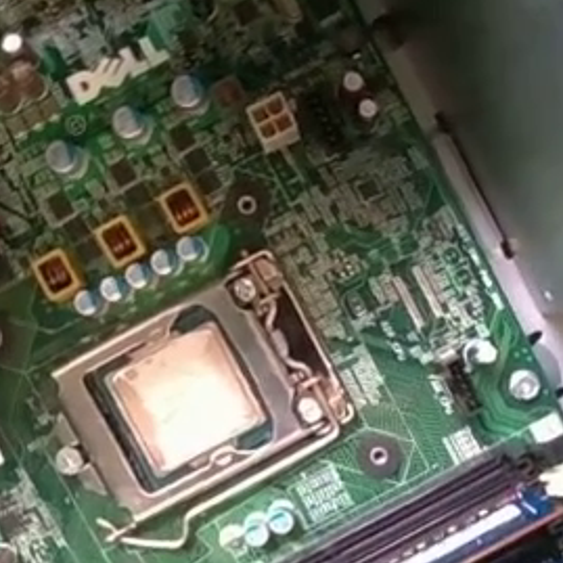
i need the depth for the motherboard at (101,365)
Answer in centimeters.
Maybe 21.4 cm.

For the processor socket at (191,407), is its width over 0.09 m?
Nope

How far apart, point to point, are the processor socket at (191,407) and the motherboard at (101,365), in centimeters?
My estimate is 2.6 cm.

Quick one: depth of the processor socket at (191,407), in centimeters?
Roughly 21.4 cm.

